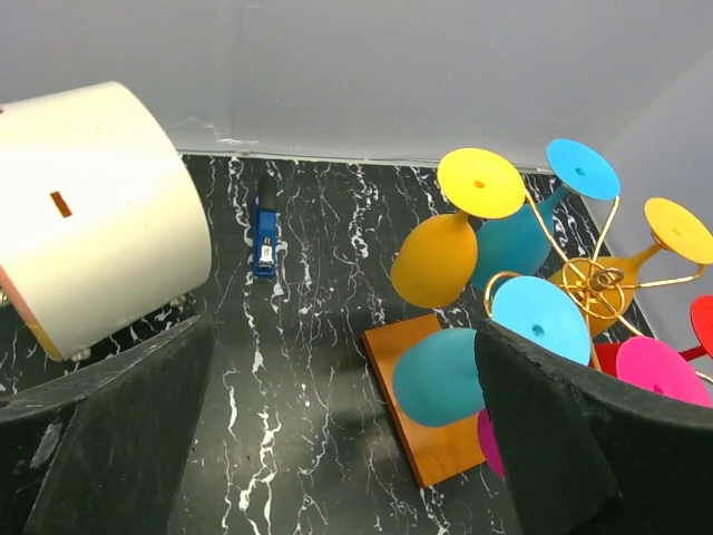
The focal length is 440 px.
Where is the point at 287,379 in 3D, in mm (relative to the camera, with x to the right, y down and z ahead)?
(-78, 141, 566)

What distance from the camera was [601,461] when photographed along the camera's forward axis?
0.075 meters

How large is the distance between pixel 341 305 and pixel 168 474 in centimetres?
53.0

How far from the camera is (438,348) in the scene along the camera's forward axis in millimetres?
360

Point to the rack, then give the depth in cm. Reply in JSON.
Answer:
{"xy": [594, 279], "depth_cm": 34.3}

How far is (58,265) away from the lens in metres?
0.343

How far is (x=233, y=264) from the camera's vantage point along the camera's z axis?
2.056ft

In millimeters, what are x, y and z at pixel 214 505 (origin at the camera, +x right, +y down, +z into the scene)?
(-147, 257, 474)

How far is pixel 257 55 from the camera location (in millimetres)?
618

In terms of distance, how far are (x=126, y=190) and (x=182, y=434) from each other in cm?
31.0

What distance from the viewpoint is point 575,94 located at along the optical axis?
0.799m

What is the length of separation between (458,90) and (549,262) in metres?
0.353

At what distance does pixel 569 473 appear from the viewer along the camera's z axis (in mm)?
85

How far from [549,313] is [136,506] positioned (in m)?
0.269

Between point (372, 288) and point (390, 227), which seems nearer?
point (372, 288)

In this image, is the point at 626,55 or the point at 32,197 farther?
the point at 626,55

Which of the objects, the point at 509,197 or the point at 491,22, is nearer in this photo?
the point at 509,197

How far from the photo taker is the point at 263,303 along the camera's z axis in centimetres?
60.9
